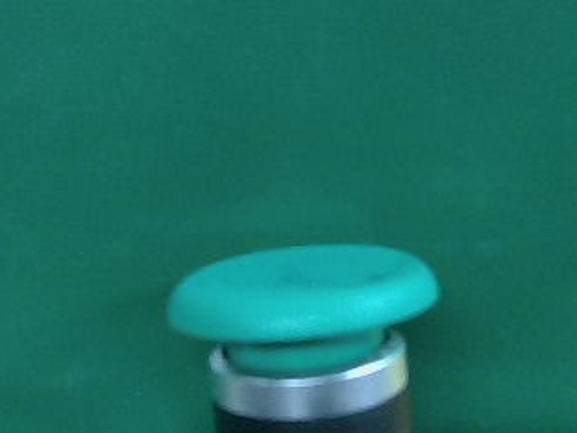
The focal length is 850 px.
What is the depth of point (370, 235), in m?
0.161
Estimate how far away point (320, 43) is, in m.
0.153
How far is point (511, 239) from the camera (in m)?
0.163
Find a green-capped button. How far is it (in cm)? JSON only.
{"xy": [291, 309], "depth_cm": 12.7}
